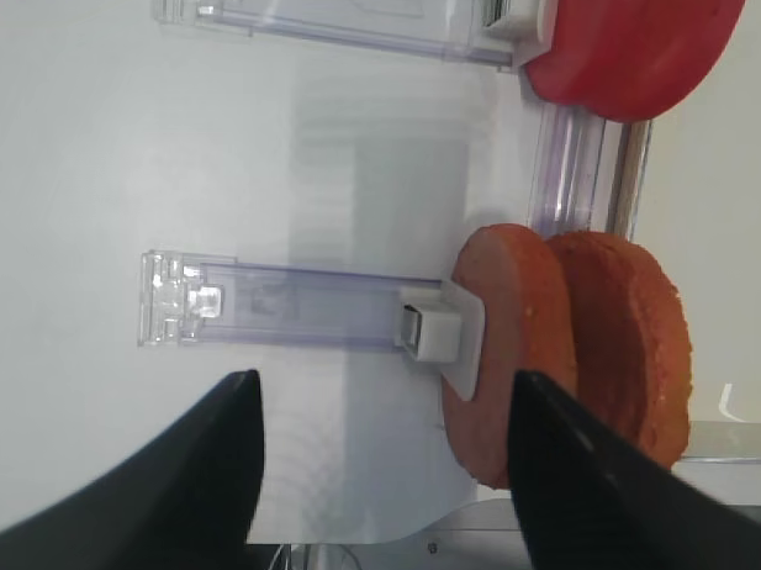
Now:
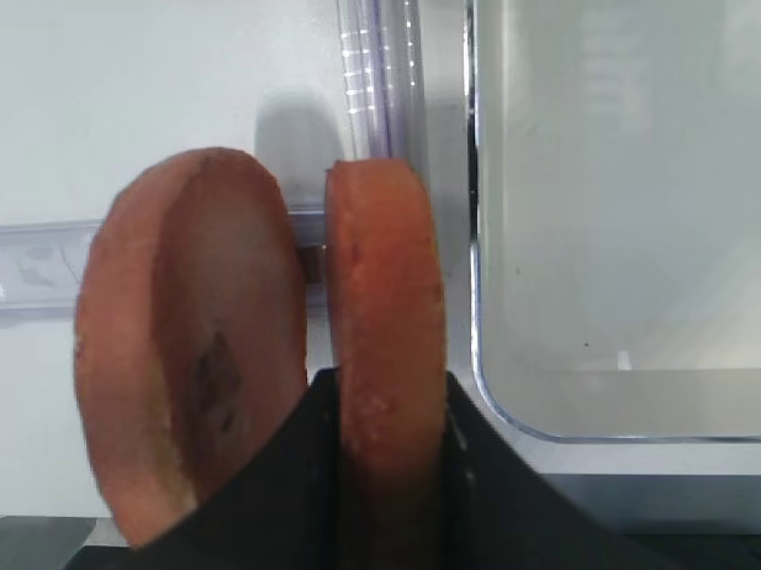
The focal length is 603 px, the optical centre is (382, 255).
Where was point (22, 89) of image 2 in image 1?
[313, 168]
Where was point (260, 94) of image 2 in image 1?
[476, 201]
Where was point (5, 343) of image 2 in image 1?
[209, 362]
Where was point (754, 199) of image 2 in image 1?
[739, 309]
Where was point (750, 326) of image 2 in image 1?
[730, 391]
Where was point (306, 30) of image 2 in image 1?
[516, 168]
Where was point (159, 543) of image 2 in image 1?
on the gripper
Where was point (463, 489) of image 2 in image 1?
on the gripper
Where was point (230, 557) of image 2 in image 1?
on the gripper
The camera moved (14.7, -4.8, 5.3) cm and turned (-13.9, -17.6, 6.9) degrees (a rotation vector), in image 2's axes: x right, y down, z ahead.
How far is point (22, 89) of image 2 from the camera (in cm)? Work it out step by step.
Match in image 1: (313, 168)
Lens distortion: small
Without the rotation = (313, 168) rotated by (13.9, 17.6, -6.9) degrees = (482, 6)
Disparity in x = 482 - 22 = 460 px
Pixels from centre = 482 - 382 = 100 px
Depth = (focal length × move right - pixels from centre × move ahead) / disparity = (603 × 14.7 - 100 × 5.3) / 460 = (8864.1 - 530) / 460 = 8334.1 / 460 = 18.1 cm
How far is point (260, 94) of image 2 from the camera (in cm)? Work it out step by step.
Match in image 1: (476, 201)
Lens distortion: small
Without the rotation = (476, 201) rotated by (13.9, 17.6, -6.9) degrees = (676, 6)
Disparity in x = 676 - 260 = 416 px
Pixels from centre = 676 - 382 = 294 px
Depth = (focal length × move right - pixels from centre × move ahead) / disparity = (603 × 14.7 - 294 × 5.3) / 416 = (8864.1 - 1558.2) / 416 = 7305.9 / 416 = 17.6 cm
